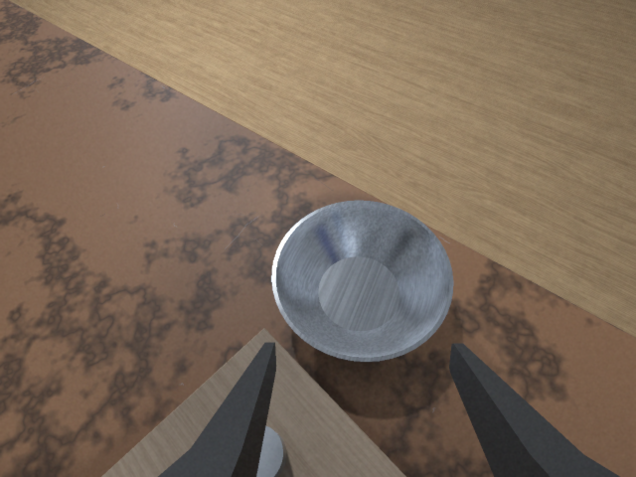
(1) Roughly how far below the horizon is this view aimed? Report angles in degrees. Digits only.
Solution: 57
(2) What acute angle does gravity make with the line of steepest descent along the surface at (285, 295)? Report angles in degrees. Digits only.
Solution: 33
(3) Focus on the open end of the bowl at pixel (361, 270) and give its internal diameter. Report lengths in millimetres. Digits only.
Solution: 80
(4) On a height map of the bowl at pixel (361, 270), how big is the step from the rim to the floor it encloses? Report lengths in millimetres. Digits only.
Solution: 23
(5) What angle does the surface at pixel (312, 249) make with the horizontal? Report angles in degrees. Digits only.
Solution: 49
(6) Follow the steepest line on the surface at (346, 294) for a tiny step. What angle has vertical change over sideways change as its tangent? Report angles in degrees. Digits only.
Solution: 0
